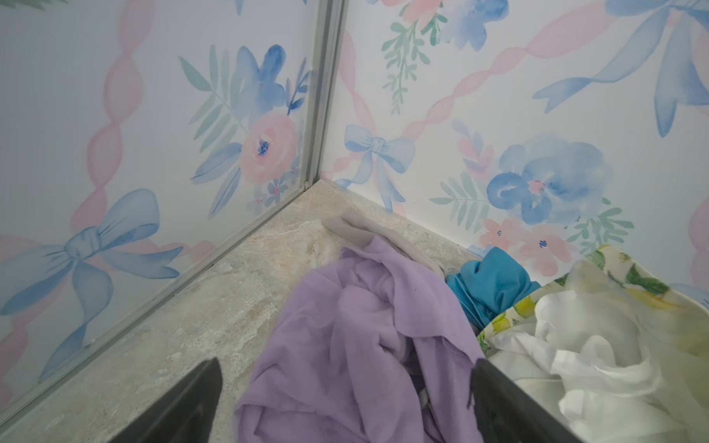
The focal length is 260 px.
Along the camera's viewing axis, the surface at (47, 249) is 8.3 in out.
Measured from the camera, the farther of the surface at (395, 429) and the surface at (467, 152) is the surface at (467, 152).
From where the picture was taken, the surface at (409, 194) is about 20.5 in away.
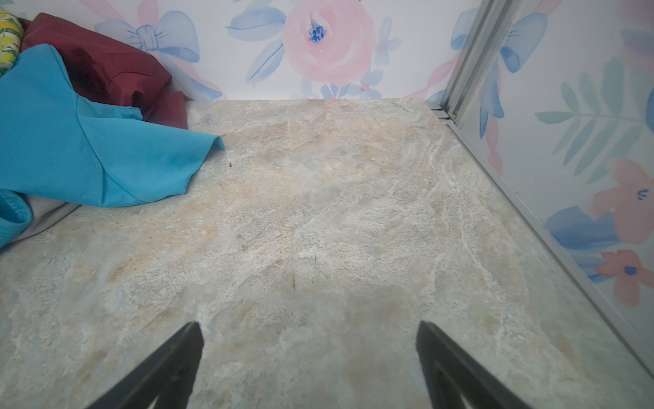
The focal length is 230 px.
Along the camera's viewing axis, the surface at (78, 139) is 8.7 in out.
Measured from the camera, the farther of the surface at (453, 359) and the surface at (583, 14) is the surface at (583, 14).
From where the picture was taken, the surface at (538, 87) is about 11.5 in away.
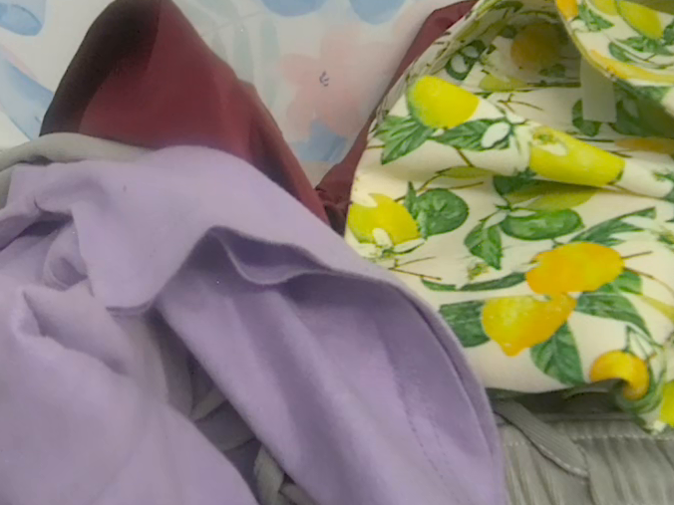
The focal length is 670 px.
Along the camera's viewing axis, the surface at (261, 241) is 6.9 in out.
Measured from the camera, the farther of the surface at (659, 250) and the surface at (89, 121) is the surface at (89, 121).
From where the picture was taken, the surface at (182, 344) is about 7.6 in away.
